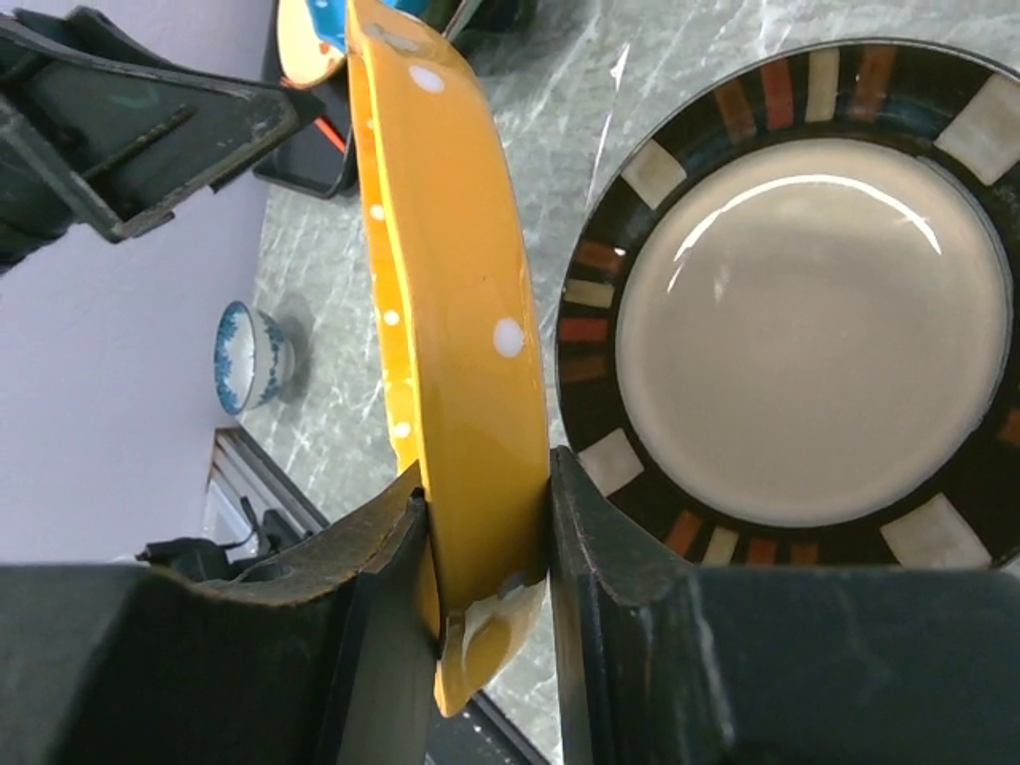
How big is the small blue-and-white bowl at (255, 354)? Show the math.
True size ≈ 9.8 cm
Edges: (255, 309), (255, 407)
Apparent size = 407 - 309 = 98 px
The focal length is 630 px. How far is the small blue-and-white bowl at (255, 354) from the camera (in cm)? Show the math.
Depth = focal length * true size / apparent size = 630 * 9.8 / 98 = 63.0 cm
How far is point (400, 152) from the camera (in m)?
0.106
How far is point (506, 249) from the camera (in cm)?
11.3
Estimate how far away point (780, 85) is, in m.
0.255
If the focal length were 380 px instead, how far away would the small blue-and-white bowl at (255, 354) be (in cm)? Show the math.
Depth = focal length * true size / apparent size = 380 * 9.8 / 98 = 38.0 cm
